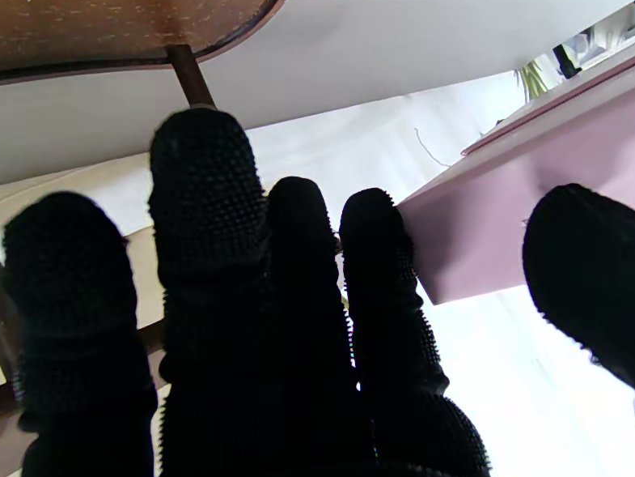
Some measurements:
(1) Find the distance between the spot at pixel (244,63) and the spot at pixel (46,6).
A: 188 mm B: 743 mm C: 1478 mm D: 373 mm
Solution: A
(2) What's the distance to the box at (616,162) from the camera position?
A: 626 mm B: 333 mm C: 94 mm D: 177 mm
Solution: C
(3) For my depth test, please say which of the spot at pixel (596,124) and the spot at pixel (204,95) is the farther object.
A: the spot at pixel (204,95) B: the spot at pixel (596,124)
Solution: A
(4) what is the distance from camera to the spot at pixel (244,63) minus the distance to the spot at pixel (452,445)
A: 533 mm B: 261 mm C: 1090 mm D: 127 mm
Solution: B
